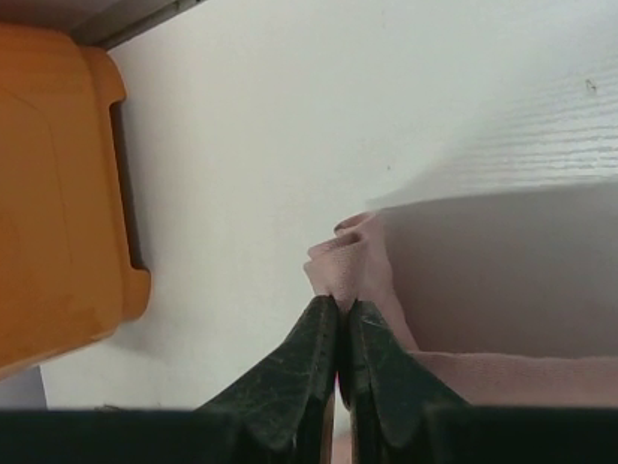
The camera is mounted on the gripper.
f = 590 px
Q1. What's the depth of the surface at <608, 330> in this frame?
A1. 207 mm

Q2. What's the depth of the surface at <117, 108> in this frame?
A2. 464 mm

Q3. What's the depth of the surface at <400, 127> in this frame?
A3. 266 mm

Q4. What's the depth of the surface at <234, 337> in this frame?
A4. 392 mm

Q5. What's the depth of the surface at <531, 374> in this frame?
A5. 217 mm

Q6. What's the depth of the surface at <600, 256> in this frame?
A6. 206 mm

